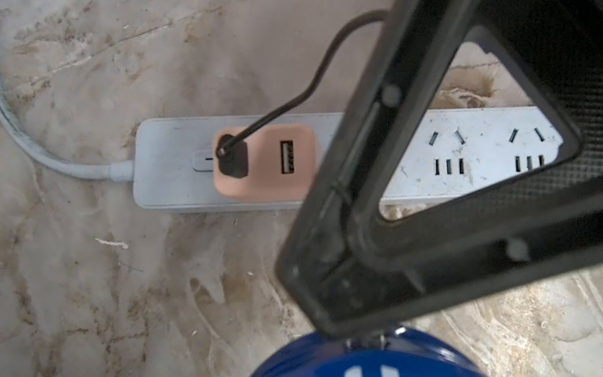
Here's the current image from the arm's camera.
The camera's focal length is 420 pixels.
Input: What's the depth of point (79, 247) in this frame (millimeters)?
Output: About 251 millimeters.
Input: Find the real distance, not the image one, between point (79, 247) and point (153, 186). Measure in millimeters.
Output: Approximately 63 millimeters.
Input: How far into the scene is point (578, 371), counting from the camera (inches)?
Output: Approximately 8 inches.
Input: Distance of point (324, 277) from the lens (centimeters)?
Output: 6 centimeters or so.
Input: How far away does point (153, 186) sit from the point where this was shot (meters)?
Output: Around 0.22 meters.
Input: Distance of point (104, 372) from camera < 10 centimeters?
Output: no
